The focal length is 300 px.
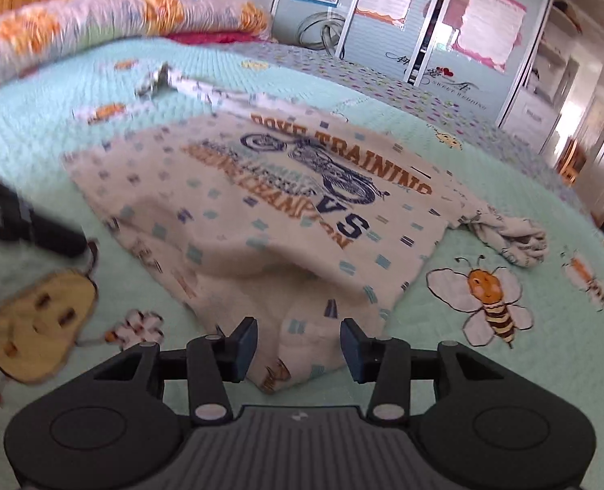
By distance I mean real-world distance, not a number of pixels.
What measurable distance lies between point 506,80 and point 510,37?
35.0cm

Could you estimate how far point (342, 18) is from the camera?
187.6cm

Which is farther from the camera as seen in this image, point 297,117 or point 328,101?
point 328,101

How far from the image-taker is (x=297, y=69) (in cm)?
87.6

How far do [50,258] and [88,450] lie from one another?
0.203 m

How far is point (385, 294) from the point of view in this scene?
0.722 feet

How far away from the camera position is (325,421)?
0.175 ft

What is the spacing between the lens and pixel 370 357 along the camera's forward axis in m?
0.092

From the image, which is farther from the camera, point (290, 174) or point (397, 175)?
point (397, 175)

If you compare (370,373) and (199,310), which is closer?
(370,373)

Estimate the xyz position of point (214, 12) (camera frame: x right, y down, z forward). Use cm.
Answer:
(-38.4, -102.7, 99.7)

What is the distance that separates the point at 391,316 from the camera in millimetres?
208

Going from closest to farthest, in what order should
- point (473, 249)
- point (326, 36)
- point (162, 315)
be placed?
1. point (162, 315)
2. point (473, 249)
3. point (326, 36)

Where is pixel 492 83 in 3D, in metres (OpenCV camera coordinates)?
(1.368, -1.177, 1.633)

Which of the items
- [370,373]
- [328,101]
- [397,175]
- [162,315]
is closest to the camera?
[370,373]

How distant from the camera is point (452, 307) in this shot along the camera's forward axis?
0.749ft

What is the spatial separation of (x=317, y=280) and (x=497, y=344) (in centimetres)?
16.6

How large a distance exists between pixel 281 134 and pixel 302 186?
0.436 feet

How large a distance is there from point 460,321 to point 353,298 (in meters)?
0.104

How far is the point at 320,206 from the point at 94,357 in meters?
0.226

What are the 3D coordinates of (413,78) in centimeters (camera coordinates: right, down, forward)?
(83.9, -126.4, 192.5)

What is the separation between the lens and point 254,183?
0.956 feet

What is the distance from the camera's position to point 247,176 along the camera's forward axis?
298 mm
